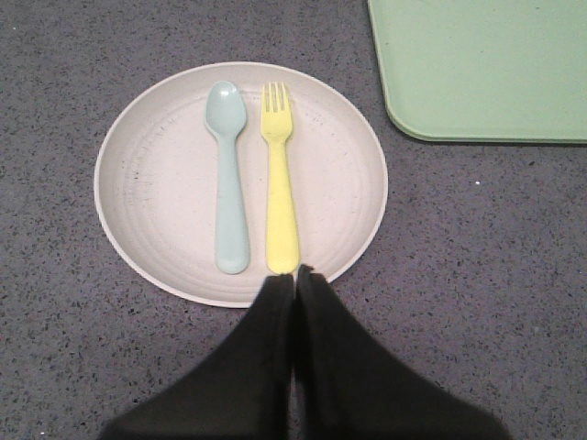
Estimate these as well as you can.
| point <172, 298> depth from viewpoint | 0.291 m |
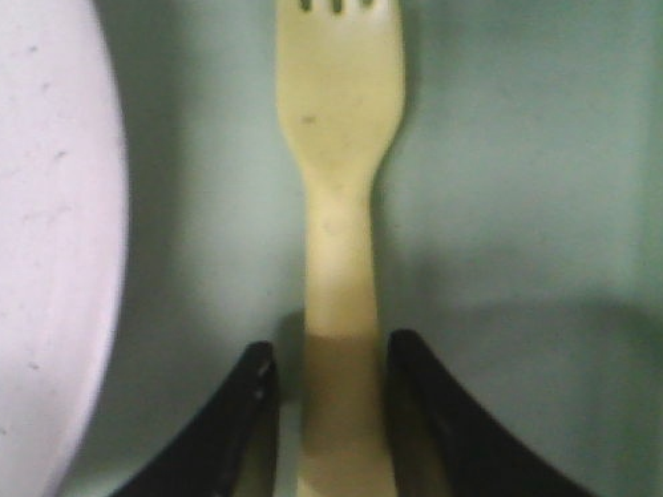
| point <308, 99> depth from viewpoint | 0.123 m |
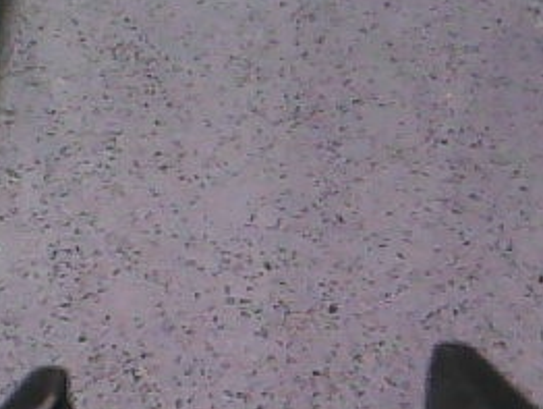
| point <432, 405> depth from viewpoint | 0.109 m |
